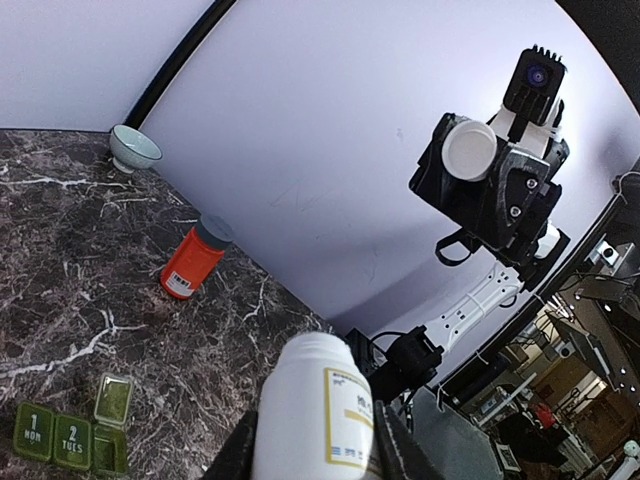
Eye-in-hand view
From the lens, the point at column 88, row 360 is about 25.6 centimeters away.
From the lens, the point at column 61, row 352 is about 23.7 centimeters away.
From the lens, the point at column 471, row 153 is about 15.1 centimeters away.
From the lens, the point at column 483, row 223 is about 18.8 centimeters away.
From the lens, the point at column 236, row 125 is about 70.7 centimeters away.
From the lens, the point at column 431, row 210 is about 69.2 centimeters away.
